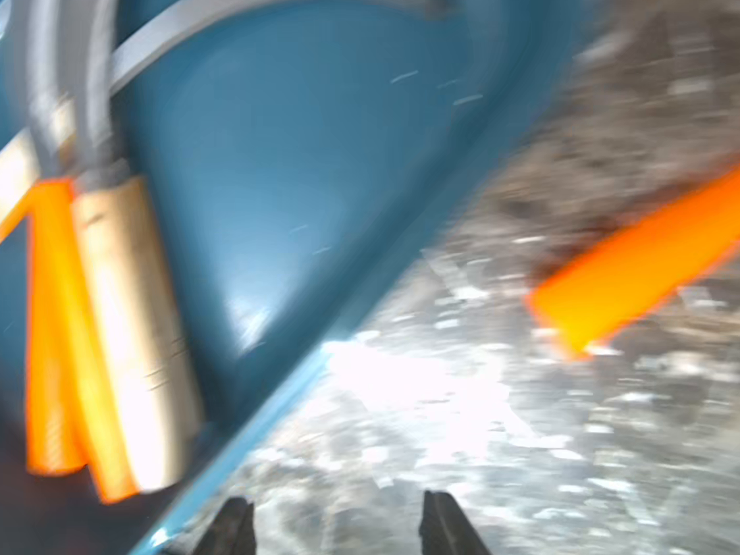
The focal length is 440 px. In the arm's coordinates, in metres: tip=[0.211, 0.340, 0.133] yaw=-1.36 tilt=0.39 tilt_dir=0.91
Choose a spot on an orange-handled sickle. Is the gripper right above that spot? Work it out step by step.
Orange-handled sickle: at (721, 202)
Where the gripper would land: (406, 334)
Error right in the image ≈ 0.116 m
Error up in the image ≈ 0.062 m
Image right, in the arm's axes = (cos(yaw), sin(yaw)) = (cos(-1.36), sin(-1.36)) = (0.209, -0.978)
Image up, in the arm's axes = (-sin(yaw), cos(yaw)) = (0.978, 0.209)
Move = error right * image right + error up * image up = 0.116 * (0.209, -0.978) + 0.062 * (0.978, 0.209) = (0.085, -0.100) m
Goal = tip + move = (0.211, 0.340) + (0.085, -0.100) = (0.296, 0.240) m
Distance to move = sqrt(0.085^2 + (-0.100)^2) = 0.131 m
Lined up (within 0.02 m)? 0.131 >= 0.02, so no
